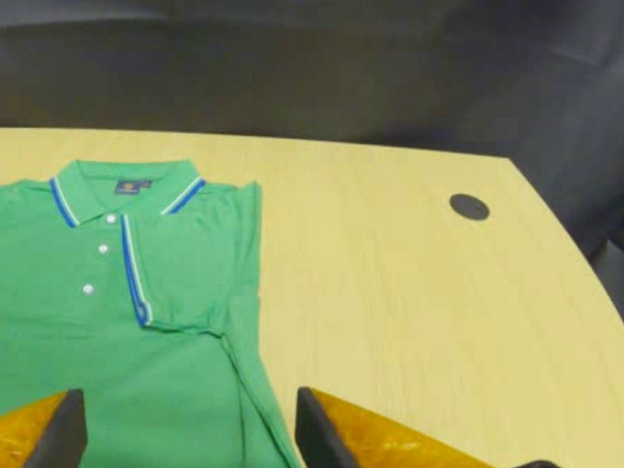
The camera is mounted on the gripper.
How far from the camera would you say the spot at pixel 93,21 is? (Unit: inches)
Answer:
17.7 in
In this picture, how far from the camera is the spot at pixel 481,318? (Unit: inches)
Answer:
15.9 in
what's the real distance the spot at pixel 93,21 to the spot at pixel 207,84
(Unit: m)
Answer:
0.178 m
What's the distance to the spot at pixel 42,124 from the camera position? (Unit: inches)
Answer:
21.6 in
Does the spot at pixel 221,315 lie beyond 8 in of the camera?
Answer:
yes
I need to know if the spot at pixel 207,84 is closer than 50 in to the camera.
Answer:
yes
